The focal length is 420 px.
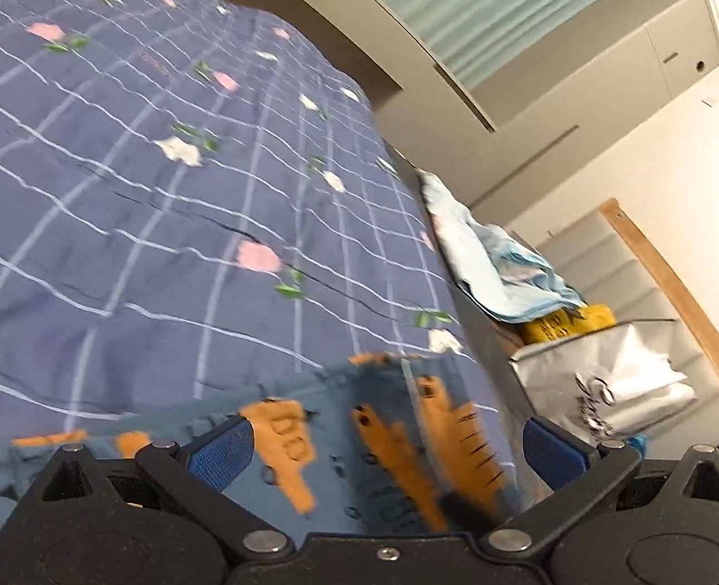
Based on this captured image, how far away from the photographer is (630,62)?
1551 millimetres

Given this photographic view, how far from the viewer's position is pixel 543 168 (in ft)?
6.533

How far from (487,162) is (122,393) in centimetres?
201.5

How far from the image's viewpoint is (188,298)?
0.247m

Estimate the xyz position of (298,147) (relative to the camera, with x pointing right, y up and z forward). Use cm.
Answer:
(-8.4, 19.4, 53.6)

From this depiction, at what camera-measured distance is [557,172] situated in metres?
2.012

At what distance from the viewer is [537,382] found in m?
0.774

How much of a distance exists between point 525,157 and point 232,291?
2011mm

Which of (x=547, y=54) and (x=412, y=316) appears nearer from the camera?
(x=412, y=316)

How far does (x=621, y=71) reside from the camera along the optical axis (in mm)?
1594

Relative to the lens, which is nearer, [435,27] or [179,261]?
[179,261]

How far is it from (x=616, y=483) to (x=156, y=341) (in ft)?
0.719

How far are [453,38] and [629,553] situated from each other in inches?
90.76

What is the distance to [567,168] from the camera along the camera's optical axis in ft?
6.576

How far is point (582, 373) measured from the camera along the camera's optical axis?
2.351ft

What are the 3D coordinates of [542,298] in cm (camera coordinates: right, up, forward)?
(46.8, -1.0, 100.7)

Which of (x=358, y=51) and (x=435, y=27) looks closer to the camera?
(x=358, y=51)

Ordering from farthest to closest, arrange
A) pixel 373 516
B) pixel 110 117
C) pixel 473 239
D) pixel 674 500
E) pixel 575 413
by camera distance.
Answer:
pixel 473 239
pixel 575 413
pixel 110 117
pixel 373 516
pixel 674 500

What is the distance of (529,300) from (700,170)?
145.3 cm

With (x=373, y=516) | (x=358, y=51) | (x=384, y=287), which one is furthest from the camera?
(x=358, y=51)

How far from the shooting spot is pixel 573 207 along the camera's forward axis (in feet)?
6.441

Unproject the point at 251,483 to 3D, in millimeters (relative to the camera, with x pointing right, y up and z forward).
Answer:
(-56, -94, 190)

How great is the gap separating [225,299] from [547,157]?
2096 millimetres
